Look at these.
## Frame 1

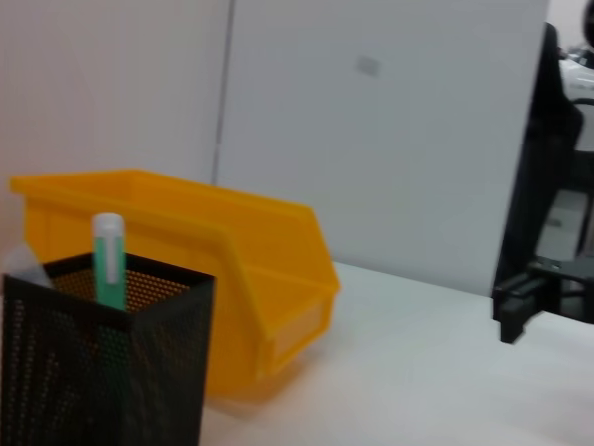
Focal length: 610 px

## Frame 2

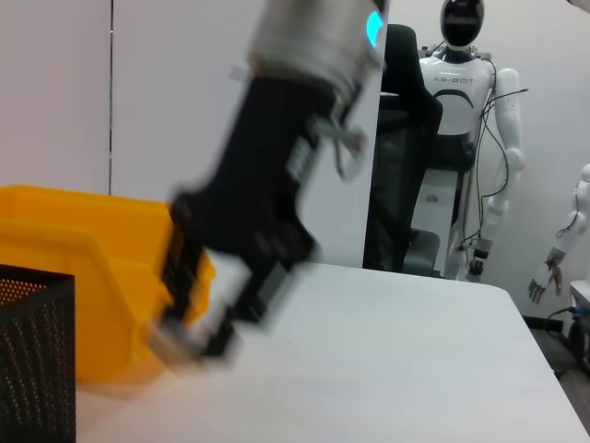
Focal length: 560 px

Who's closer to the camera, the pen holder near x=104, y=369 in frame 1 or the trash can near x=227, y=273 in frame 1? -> the pen holder
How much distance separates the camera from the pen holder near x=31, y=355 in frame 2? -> 293 mm
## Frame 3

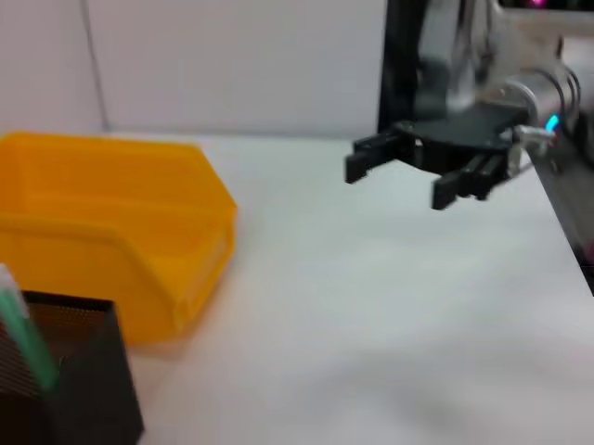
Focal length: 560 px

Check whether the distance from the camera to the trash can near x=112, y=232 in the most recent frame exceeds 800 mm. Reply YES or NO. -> NO
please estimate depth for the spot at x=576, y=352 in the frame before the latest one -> 2377 mm
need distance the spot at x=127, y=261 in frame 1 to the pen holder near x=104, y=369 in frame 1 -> 86 mm
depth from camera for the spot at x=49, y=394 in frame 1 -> 270 mm
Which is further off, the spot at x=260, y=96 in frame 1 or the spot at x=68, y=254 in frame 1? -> the spot at x=260, y=96 in frame 1
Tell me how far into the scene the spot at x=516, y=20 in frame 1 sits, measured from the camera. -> 724 mm
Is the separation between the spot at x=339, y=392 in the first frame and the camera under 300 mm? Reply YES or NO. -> NO
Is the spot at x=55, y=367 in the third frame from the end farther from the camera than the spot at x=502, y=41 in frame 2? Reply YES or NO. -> NO
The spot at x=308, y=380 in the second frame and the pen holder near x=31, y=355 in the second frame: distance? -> 227 mm
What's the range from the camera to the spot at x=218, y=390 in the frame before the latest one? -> 428 mm
